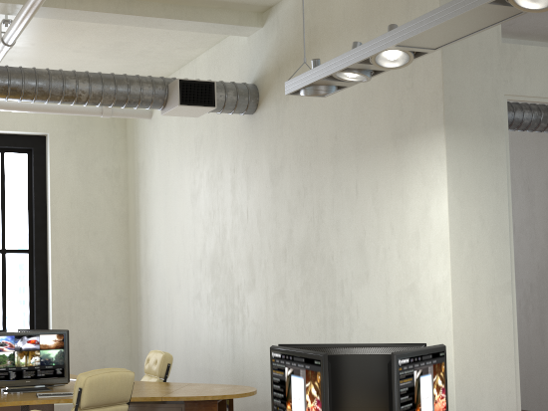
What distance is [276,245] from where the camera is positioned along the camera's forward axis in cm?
875

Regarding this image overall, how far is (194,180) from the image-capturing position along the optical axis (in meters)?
10.6

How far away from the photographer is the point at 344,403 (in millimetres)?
4947

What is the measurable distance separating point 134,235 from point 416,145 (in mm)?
6364

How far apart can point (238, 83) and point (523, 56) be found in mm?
3063

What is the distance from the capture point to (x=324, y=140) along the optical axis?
804 centimetres

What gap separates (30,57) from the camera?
10147 millimetres

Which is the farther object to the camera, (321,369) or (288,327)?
(288,327)

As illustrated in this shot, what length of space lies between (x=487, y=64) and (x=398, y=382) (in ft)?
11.2

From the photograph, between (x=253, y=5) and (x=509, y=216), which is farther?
(x=253, y=5)

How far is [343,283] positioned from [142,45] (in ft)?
12.9

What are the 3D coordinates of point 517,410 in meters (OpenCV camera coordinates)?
(1.74, 1.50, 6.69)

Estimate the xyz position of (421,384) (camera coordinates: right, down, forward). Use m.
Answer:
(0.72, 0.89, 4.48)

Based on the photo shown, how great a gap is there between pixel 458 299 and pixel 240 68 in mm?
4043

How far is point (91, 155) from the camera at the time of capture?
41.0 ft

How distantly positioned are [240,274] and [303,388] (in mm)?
5015

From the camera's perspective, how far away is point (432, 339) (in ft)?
21.8

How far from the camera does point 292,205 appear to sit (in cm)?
850

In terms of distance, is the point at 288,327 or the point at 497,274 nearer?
the point at 497,274

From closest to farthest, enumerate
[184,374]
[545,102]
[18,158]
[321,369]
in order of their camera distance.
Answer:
[321,369] → [545,102] → [184,374] → [18,158]

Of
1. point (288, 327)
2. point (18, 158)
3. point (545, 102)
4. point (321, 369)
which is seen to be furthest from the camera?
point (18, 158)

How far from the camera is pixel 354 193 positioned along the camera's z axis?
7.60 m

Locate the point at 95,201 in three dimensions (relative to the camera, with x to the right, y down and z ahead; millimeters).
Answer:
(-2548, -64, 12445)
